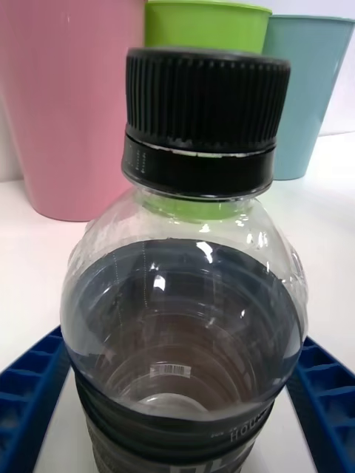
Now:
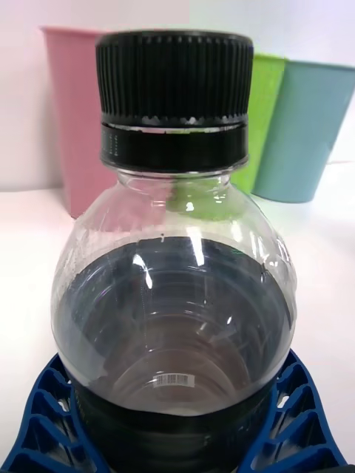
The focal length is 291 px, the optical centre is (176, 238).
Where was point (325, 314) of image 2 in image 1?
[328, 307]
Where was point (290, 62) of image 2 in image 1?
[274, 17]
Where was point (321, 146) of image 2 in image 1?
[312, 115]
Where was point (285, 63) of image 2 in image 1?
[268, 18]
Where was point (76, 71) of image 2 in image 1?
[12, 30]
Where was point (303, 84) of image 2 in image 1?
[290, 43]
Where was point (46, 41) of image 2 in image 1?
out of view
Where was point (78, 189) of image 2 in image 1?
[38, 179]
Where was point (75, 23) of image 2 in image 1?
out of view
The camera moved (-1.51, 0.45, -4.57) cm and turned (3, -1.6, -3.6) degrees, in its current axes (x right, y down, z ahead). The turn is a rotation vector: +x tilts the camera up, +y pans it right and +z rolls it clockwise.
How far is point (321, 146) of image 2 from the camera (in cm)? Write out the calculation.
Same point in image 1: (312, 115)
Lens distortion: small
Corrected for the turn = (312, 115) rotated by (-3, 1.6, 3.6) degrees = (326, 140)
Shift in y = 140 - 146 = -6 px, too small to triangulate
Depth: about 48.1 cm
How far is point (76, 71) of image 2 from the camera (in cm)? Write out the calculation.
Same point in image 1: (12, 30)
Lens distortion: small
Corrected for the turn = (12, 30) rotated by (-3, 1.6, 3.6) degrees = (40, 46)
Shift in x = 40 - 76 = -36 px
Pixels from centre = 40 - 176 = -136 px
Depth = (focal length * move right - pixels from centre * move ahead) / shift = (291 * (-1.51) - (-136) * (-4.57)) / (-36) = (-439.41 - 621.52) / (-36) = -1060.93 / (-36) = 29.5 cm
